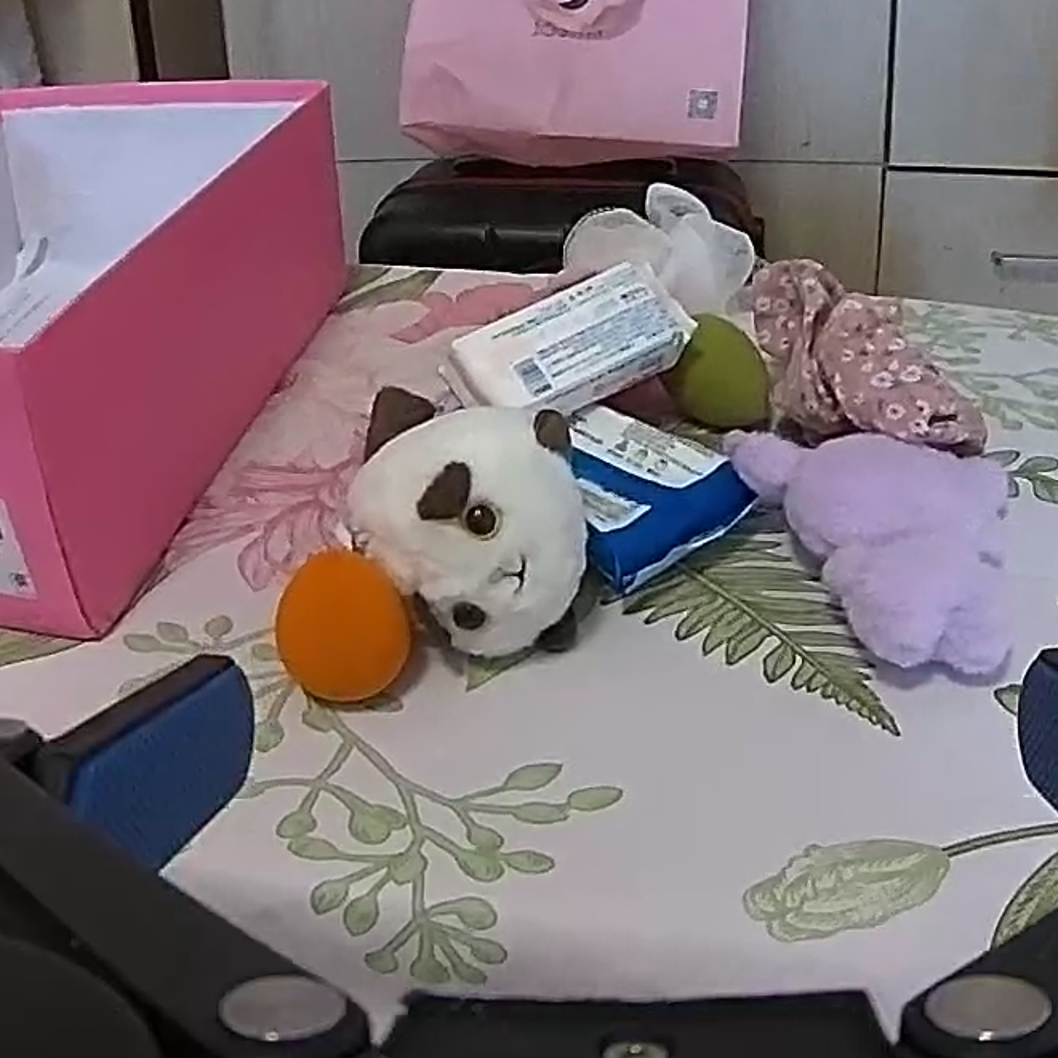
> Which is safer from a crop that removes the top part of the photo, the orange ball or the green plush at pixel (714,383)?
The orange ball.
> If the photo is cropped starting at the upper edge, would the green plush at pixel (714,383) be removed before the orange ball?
Yes.
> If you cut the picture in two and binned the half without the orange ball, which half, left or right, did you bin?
Right.
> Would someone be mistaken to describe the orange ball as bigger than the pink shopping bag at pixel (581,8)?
Yes.
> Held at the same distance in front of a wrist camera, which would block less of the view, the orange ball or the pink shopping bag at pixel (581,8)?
The orange ball.
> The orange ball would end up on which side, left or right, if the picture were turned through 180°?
Right.
